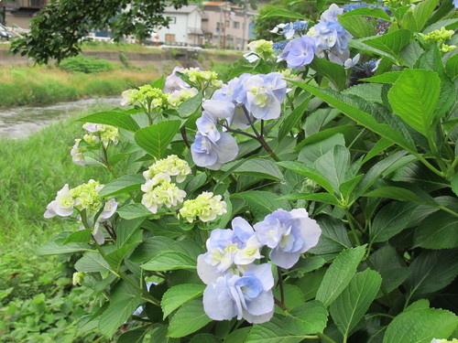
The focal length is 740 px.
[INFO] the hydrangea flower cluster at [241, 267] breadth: 5 inches.
